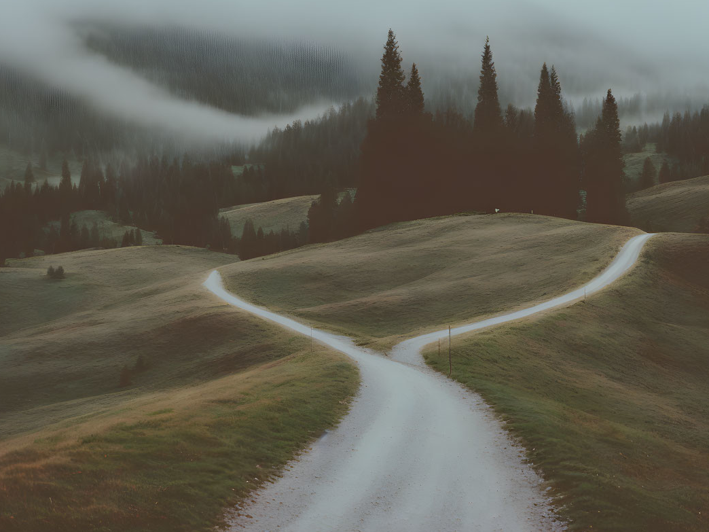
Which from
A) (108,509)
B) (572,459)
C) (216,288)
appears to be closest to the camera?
(108,509)

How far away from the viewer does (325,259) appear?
262 ft

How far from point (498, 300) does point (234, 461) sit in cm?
3961

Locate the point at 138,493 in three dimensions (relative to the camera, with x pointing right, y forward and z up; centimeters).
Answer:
(-547, 1452, -579)

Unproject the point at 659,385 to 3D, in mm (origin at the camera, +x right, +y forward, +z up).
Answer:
(19272, 34828, -7554)

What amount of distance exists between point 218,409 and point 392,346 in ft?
61.6

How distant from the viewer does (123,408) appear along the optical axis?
31148 millimetres

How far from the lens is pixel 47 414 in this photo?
1662 inches

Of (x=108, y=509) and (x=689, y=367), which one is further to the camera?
(x=689, y=367)

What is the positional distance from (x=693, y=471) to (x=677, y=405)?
1280 cm

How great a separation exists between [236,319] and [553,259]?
3593cm

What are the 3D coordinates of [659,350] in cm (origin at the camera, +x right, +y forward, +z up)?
(2227, 4025, -620)

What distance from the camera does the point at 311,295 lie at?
216 feet

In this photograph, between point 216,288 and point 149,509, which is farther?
point 216,288

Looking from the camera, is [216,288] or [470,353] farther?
[216,288]

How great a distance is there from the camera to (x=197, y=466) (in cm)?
1663

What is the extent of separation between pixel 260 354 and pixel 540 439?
2588 cm

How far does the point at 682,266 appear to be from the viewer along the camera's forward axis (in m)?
57.7

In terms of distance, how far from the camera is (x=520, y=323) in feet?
130

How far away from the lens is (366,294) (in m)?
65.0

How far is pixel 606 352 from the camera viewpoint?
37.5 meters

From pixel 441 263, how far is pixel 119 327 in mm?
38583

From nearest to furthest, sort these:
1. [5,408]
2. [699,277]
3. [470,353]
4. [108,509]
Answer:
1. [108,509]
2. [470,353]
3. [5,408]
4. [699,277]
